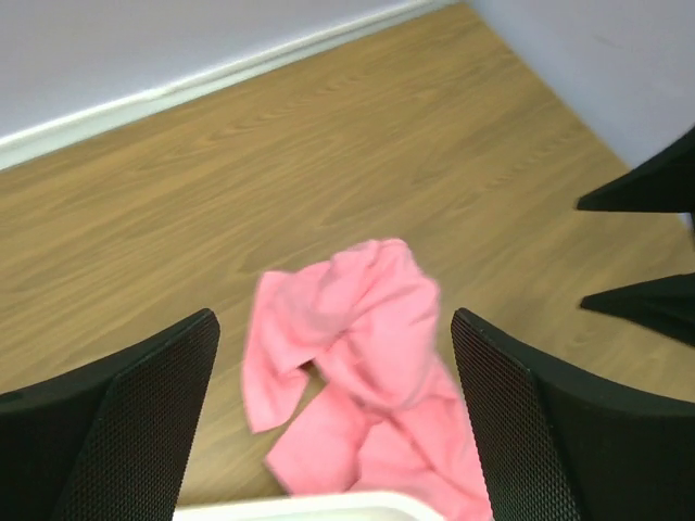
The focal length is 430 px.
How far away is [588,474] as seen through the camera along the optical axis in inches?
2.60

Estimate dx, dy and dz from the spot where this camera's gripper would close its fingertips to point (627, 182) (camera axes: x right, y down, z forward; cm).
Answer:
(20.7, -7.7, 15.7)

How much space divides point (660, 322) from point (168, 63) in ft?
1.892

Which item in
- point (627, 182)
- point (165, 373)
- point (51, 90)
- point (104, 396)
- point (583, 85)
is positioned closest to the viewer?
point (104, 396)

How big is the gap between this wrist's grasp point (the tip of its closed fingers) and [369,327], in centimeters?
25.1

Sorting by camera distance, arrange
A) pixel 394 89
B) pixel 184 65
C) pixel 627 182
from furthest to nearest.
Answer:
pixel 394 89 → pixel 184 65 → pixel 627 182

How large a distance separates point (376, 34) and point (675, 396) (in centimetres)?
62.4

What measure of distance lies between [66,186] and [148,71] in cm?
17.4

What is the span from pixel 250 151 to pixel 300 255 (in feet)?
0.498

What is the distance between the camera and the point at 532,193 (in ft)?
1.859

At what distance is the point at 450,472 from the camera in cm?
41.3

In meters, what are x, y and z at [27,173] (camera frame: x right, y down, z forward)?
(-0.356, -0.103, 0.463)

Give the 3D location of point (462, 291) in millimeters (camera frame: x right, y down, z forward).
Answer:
(129, 29, 493)

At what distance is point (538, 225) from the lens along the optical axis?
0.548 metres

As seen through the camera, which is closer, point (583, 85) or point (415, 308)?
point (415, 308)

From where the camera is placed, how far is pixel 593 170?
60.2cm

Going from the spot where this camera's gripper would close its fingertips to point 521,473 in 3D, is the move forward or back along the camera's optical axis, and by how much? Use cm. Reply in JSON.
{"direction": "back", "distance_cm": 5.8}

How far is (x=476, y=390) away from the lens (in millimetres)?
123

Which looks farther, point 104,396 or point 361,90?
point 361,90

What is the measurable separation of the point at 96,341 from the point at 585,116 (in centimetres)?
71.9

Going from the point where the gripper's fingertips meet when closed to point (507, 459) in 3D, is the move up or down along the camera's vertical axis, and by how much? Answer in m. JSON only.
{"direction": "down", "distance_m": 0.029}

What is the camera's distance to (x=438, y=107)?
1.967ft

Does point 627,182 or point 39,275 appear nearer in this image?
point 627,182

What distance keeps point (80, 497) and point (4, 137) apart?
1.841 ft

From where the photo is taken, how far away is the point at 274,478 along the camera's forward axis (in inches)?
15.29

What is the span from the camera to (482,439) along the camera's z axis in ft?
0.389

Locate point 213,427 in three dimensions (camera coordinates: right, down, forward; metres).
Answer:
(-0.129, 0.150, 0.396)
